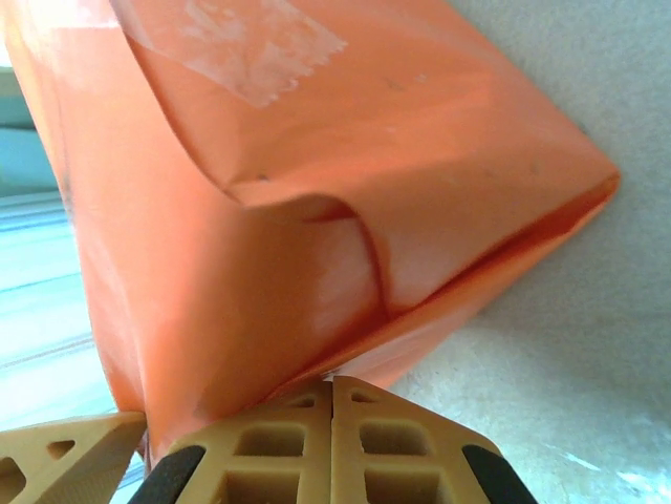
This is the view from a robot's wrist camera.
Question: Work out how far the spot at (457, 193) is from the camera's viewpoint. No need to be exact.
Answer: 7 centimetres

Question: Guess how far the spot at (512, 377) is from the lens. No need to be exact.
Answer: 10 centimetres

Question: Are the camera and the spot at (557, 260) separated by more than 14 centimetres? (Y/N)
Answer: N

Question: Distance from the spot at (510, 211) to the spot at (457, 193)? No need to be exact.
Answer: 1 centimetre

